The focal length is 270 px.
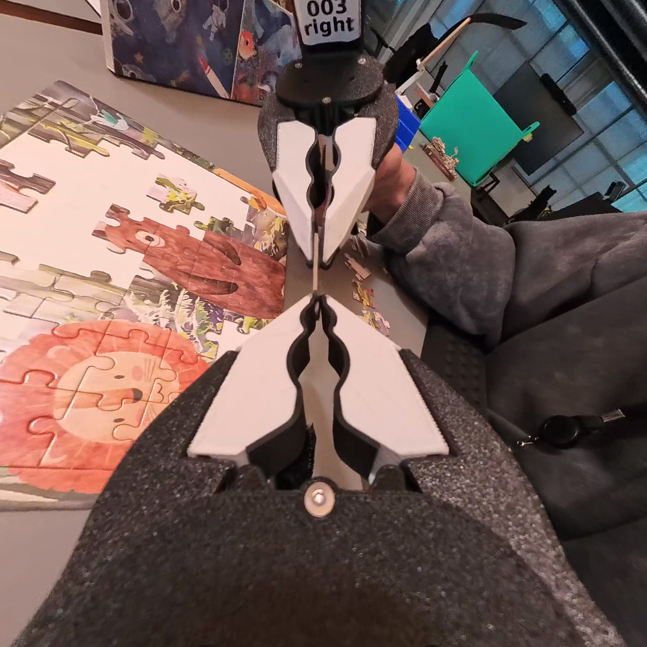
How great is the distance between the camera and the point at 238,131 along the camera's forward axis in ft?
1.152

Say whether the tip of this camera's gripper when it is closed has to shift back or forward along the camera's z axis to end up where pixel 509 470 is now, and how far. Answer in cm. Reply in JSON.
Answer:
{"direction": "back", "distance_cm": 9.2}

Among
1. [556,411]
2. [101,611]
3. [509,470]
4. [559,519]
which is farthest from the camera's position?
[556,411]

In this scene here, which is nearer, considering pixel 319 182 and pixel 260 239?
pixel 319 182

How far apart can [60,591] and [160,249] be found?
0.204 meters

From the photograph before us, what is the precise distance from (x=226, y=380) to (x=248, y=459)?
0.027 meters

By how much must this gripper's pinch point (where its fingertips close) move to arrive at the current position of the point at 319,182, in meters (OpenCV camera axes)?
(-0.003, -0.084, 0.037)

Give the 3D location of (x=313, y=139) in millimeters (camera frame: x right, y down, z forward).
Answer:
(-6, -115, 170)

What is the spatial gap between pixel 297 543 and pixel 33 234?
0.731 ft

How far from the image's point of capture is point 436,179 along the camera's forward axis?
955 millimetres

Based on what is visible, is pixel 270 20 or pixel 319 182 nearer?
pixel 319 182

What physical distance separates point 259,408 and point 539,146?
6.611m

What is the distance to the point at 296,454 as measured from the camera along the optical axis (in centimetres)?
7.5

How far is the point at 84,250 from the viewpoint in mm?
173

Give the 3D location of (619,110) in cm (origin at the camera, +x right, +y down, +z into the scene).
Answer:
(490.6, -354.2, 450.3)

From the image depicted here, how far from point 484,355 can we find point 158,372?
0.399m

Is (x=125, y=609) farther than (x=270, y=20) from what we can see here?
No

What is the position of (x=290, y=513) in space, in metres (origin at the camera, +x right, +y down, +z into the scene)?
(-0.006, 0.035, 0.049)

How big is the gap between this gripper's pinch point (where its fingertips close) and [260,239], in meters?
0.152

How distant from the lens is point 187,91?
0.330 metres

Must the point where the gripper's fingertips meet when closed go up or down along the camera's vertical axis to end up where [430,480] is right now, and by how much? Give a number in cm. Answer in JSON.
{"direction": "down", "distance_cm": 4.8}

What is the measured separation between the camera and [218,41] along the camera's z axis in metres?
0.319

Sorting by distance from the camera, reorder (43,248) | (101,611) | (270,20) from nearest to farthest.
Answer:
(101,611) < (43,248) < (270,20)

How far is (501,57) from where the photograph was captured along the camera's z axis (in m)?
4.799

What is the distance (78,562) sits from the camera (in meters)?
0.047

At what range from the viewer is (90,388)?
0.141 meters

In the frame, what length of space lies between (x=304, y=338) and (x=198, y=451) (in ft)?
0.164
